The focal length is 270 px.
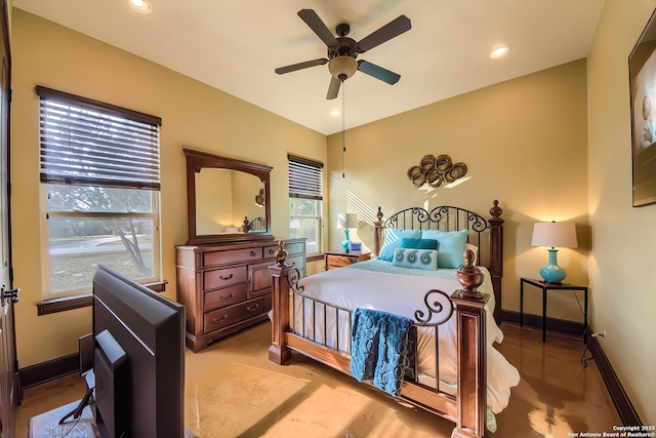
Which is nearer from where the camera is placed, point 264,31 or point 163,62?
point 264,31

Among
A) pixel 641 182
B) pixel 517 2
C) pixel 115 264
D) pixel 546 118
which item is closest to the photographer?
pixel 641 182

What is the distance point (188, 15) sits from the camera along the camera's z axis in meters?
2.14

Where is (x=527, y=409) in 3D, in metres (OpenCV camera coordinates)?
(1.36, 1.30, 1.81)

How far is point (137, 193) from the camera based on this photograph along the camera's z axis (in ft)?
8.69

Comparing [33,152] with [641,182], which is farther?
[33,152]

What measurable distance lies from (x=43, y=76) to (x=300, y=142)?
297cm

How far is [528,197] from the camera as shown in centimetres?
312

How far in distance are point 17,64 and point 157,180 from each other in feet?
3.99

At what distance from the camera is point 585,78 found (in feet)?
9.18

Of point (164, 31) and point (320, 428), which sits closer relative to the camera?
point (320, 428)

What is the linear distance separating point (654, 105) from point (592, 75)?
179 cm

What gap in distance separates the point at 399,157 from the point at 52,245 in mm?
4025

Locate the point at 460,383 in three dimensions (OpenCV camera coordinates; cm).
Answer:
(74, 92, 149)

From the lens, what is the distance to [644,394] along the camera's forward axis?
4.85 ft

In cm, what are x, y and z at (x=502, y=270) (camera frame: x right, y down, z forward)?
(213, 62, 324)

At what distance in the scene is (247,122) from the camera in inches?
143

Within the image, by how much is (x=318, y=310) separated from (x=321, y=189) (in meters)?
2.95

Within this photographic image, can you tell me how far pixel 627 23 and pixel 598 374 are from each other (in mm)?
2568

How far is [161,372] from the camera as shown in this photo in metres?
0.59

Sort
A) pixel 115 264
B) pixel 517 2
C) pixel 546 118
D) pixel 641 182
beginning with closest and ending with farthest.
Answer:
pixel 641 182 < pixel 517 2 < pixel 115 264 < pixel 546 118

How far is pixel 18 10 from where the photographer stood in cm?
203

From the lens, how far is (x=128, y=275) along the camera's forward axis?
2598 millimetres
